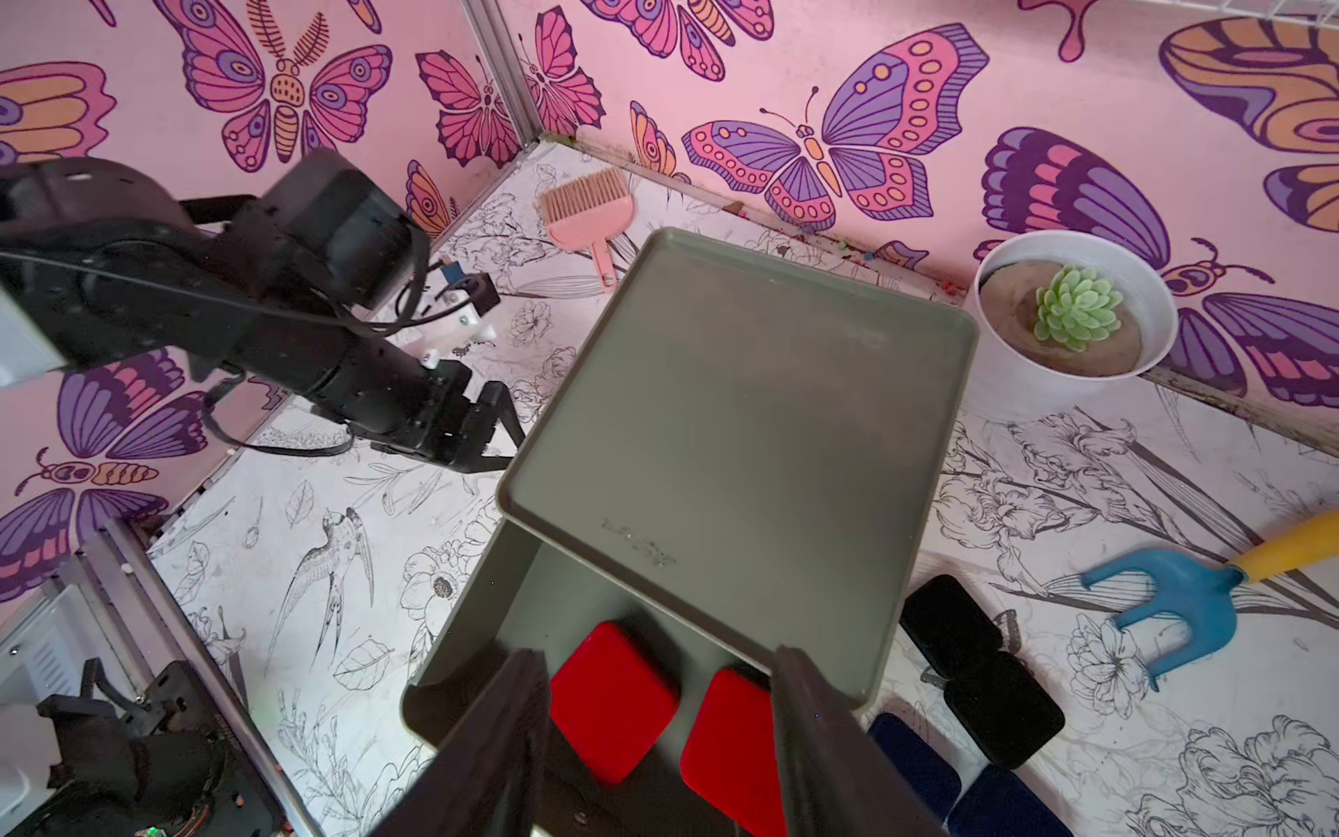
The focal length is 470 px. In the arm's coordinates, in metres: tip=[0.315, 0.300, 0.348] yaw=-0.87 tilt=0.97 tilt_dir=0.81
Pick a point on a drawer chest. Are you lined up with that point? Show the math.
Drawer chest: pixel (740, 406)
Where the gripper would land if lowered straight down: (710, 682)
Offset right in the image: about 0.025 m
Offset up in the image: about 0.126 m
Image right, in the arm's axes = (cos(yaw), sin(yaw)) = (cos(-0.87), sin(-0.87)) = (0.645, -0.764)
Image up, in the arm's axes = (-sin(yaw), cos(yaw)) = (0.764, 0.645)
Move = offset right * image right + offset up * image up = 0.025 * (0.645, -0.764) + 0.126 * (0.764, 0.645) = (0.112, 0.062) m
Target = tip + move = (0.315, 0.300) + (0.112, 0.062) = (0.427, 0.362) m
Distance to move = sqrt(0.112^2 + 0.062^2) = 0.128 m
Lined up (within 0.02 m)? 0.128 >= 0.02, so no
